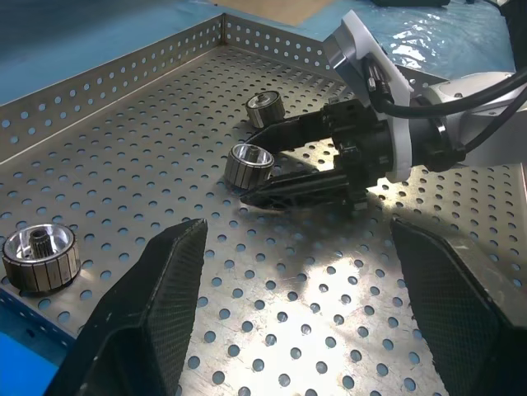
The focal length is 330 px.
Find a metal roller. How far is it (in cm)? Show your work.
Position in the image: (249, 164)
Edge pixels: (241, 187), (255, 146)
Size in pixels = sqrt((255 - 241)**2 + (187 - 146)**2) = 43 px
Actual size ~ 3.3 cm
Depth = focal length * actual size / size in pixels = 330 * 3.3 / 43 = 25.3 cm
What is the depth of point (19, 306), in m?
0.148
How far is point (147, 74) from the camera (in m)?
0.349
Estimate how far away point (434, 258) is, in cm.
7.8
